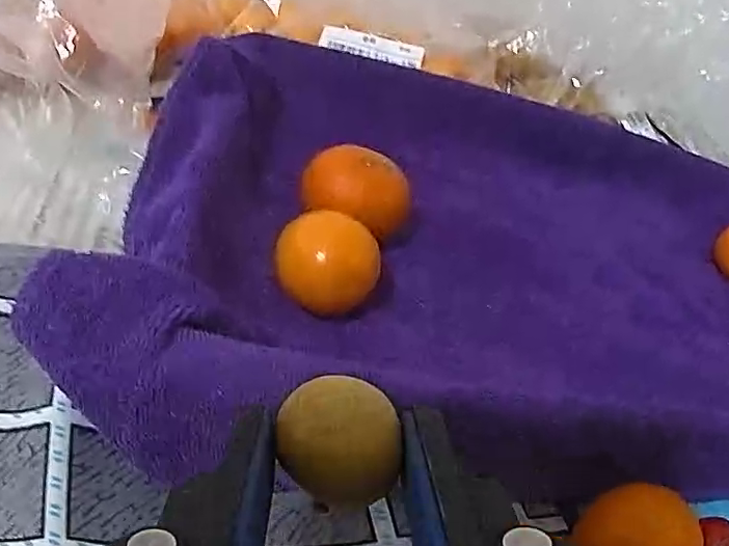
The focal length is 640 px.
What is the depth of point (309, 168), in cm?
23.2
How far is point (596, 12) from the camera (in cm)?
38.1
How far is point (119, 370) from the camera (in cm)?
13.4
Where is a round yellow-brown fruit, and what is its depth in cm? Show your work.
Location: (336, 422)
Edges: (338, 375), (338, 508)
Apparent size = 508 - 375 = 133 px
Real size: about 2.4 cm
Distance = focal length * real size / apparent size = 640 * 2.4 / 133 = 11.5 cm
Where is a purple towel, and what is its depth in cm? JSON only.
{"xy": [550, 296], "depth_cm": 24.7}
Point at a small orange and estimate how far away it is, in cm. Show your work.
Location: (325, 254)
Edges: (289, 223), (365, 299)
Apparent size = sqrt((365 - 289)^2 + (299 - 223)^2) = 107 px
Real size: about 3.4 cm
Distance = focal length * real size / apparent size = 640 * 3.4 / 107 = 20.3 cm
